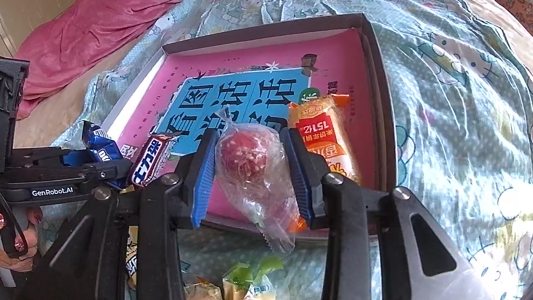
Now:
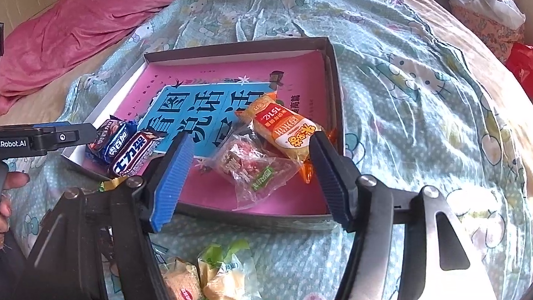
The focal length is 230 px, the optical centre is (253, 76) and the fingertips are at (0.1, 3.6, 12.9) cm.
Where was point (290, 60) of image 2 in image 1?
[323, 41]
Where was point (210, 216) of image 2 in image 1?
[239, 228]
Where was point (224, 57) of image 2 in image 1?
[249, 43]
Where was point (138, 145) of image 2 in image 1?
[154, 150]
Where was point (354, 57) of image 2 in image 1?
[393, 37]
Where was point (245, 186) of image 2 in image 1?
[277, 192]
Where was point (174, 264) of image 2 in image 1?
[195, 288]
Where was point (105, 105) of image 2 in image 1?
[124, 104]
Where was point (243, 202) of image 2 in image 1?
[275, 211]
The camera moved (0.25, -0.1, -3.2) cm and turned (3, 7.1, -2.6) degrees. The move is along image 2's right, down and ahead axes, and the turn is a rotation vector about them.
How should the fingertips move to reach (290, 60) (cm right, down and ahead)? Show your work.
In image 1: (323, 41)
Lens distortion: small
Corrected for the turn = (323, 41) rotated by (-3, -7.1, 2.6) degrees = (294, 57)
Disparity in x = 294 - 290 = 4 px, too small to triangulate
Depth by eye ≈ 30.5 cm
Right of the camera = (x - centre x) * depth / focal length = (290 - 253) * 30.5 / 230 = 4.9 cm
Down from the camera = (y - centre y) * depth / focal length = (60 - 76) * 30.5 / 230 = -2.1 cm
From the fingertips = (right, down, depth) - fingertips = (4.9, -2.1, 30.5) - (0.1, 3.6, 12.9) = (4.8, -5.7, 17.6) cm
Between the fingers? no
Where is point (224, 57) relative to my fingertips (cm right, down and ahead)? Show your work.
In image 1: (249, 43)
Lens distortion: small
Corrected for the turn = (249, 43) rotated by (-3, -7.1, 2.6) degrees = (222, 54)
Disparity in y = 54 - 57 = -3 px, too small to triangulate
Depth by eye ≈ 33.8 cm
Right of the camera = (x - centre x) * depth / focal length = (224 - 253) * 33.8 / 230 = -4.3 cm
Down from the camera = (y - centre y) * depth / focal length = (57 - 76) * 33.8 / 230 = -2.8 cm
From the fingertips = (right, down, depth) - fingertips = (-4.3, -2.8, 33.8) - (0.1, 3.6, 12.9) = (-4.4, -6.4, 20.9) cm
Between the fingers? no
